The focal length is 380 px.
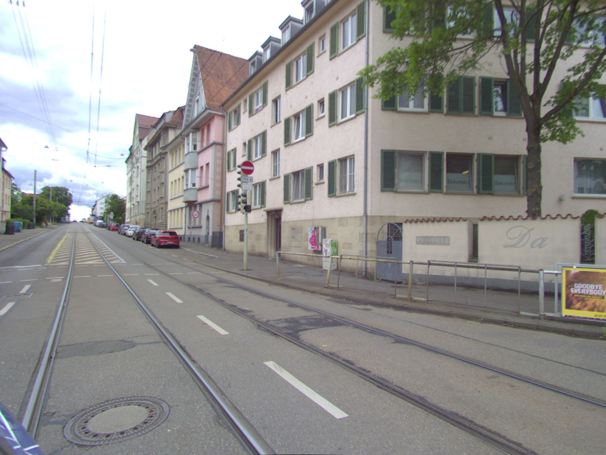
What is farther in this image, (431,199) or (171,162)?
(171,162)

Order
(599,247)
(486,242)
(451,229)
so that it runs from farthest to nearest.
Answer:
(451,229), (486,242), (599,247)

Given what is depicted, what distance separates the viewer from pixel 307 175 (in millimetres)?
17835

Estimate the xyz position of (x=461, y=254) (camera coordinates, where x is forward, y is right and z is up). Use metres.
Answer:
(11.05, 4.63, -0.75)

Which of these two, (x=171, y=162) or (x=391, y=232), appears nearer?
(x=391, y=232)

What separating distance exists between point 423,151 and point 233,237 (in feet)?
51.2

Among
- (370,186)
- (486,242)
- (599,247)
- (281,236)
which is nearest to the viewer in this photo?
(599,247)

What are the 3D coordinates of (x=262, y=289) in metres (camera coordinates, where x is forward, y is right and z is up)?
(11.22, -1.20, -1.77)

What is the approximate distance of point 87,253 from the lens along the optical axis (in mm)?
25468

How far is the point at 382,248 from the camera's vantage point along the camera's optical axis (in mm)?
13659

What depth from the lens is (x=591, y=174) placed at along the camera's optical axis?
50.9ft

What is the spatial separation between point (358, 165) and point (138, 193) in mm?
60603

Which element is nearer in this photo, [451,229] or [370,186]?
[451,229]

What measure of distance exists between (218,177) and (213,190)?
43.7 inches

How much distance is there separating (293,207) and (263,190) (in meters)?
3.92

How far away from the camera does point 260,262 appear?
2068 cm

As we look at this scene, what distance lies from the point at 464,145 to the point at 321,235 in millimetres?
6616

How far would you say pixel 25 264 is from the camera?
18672 millimetres

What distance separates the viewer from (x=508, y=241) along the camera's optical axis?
10.1 m

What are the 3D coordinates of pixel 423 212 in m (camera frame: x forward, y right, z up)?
(14.16, 4.51, 0.56)

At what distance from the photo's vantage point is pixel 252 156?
77.9 feet

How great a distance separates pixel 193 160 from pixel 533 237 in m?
30.4

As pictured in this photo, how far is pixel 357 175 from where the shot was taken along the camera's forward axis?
14.6 m
